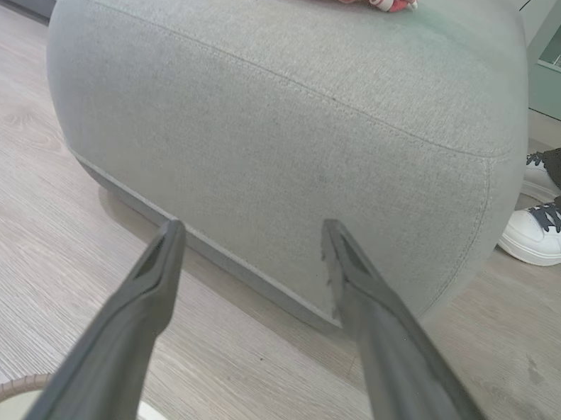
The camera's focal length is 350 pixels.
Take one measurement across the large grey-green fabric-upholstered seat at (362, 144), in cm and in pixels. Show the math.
Physical size ≈ 53.6 cm
Opposite edges: (62, 129), (525, 153)
Apparent size = √((525 − 62)² + (153 − 129)²) = 464 px
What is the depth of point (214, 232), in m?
0.408
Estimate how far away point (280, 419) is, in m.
0.405
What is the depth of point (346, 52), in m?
0.307
